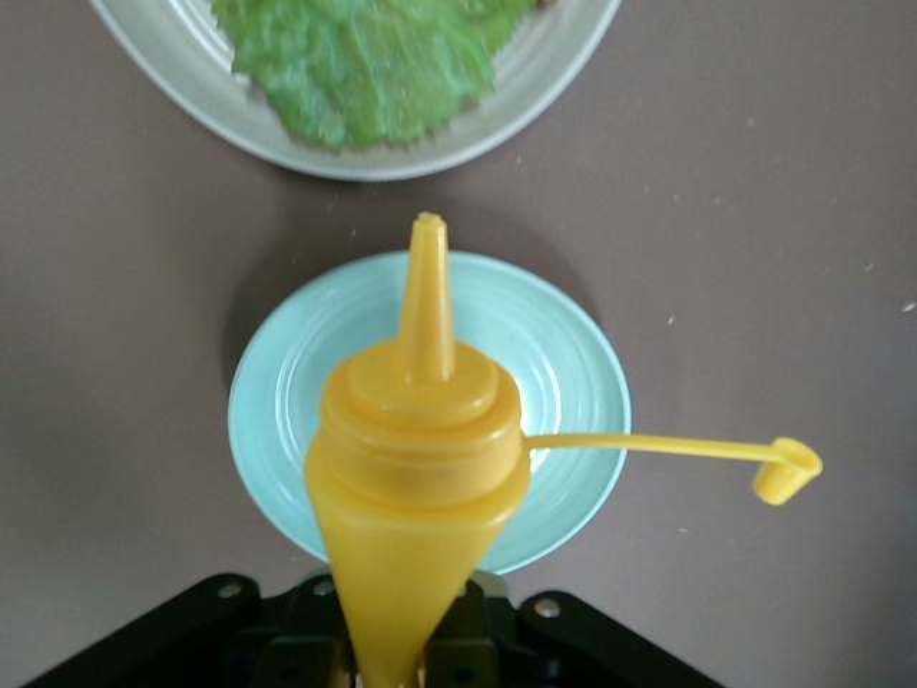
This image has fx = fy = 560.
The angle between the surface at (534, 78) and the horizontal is 41 degrees.
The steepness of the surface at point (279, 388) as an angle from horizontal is 30 degrees.
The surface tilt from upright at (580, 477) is 49 degrees.
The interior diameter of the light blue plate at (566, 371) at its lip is 188 mm.
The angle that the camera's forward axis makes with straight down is 25 degrees.
